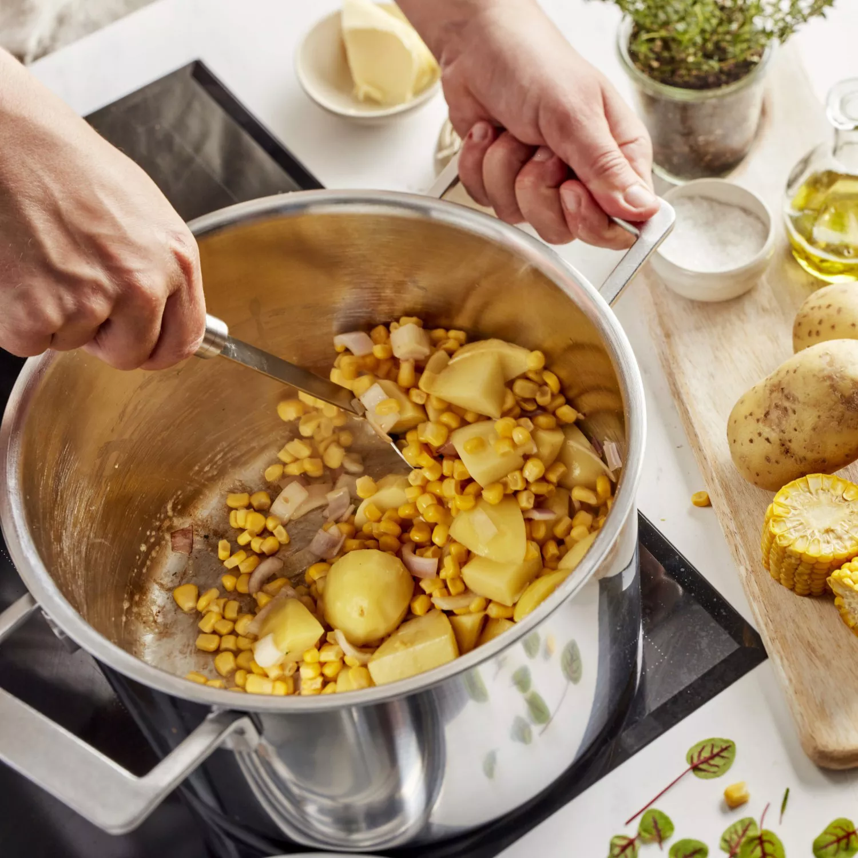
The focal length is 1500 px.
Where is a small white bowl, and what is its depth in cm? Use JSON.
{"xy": [338, 77], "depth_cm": 87.7}
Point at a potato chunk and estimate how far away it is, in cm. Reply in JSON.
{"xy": [367, 595], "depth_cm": 69.7}
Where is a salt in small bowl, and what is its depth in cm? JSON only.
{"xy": [723, 276], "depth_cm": 76.2}
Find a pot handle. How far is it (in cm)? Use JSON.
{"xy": [631, 255], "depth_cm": 67.6}
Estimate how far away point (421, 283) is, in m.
0.754
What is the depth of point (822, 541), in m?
0.672
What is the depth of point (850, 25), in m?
0.892
